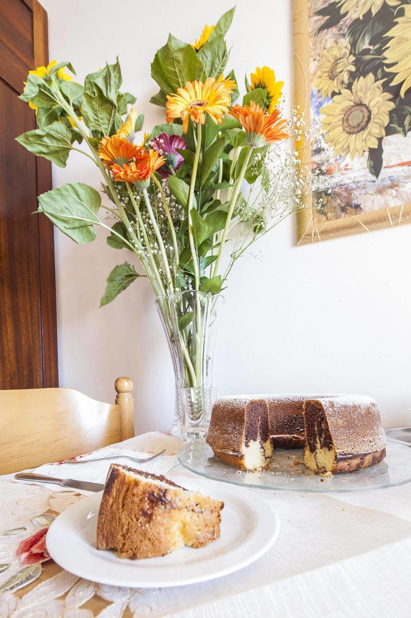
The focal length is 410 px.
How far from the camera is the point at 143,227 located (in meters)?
1.08

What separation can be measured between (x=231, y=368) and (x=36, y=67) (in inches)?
57.4

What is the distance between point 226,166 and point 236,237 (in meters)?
0.22

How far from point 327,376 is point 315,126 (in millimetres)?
705

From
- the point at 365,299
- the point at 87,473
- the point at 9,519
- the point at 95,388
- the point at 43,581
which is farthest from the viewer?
the point at 95,388

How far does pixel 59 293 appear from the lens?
171cm

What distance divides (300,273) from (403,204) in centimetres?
32

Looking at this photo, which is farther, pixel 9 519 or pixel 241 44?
pixel 241 44

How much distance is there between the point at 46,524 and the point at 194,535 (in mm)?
203

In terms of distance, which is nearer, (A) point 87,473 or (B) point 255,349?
(A) point 87,473

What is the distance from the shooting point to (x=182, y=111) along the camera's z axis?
36.6 inches

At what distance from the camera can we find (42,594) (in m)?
0.35

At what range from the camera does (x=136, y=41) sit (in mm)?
1554

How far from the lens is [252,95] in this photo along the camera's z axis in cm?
112

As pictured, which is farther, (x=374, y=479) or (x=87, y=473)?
(x=87, y=473)

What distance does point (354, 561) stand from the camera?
383 millimetres

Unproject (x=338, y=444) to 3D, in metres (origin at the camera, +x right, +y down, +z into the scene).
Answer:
(0.21, 0.22, 0.66)

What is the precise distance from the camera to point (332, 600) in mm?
339

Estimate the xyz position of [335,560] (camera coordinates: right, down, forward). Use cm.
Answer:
(12, 24, 39)

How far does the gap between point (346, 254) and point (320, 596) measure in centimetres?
92

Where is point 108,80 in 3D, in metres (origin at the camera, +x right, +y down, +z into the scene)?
(-0.26, -0.61, 1.10)

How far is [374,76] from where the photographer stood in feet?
3.47

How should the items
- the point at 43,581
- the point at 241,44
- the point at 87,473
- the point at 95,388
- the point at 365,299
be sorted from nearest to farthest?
the point at 43,581 → the point at 87,473 → the point at 365,299 → the point at 241,44 → the point at 95,388
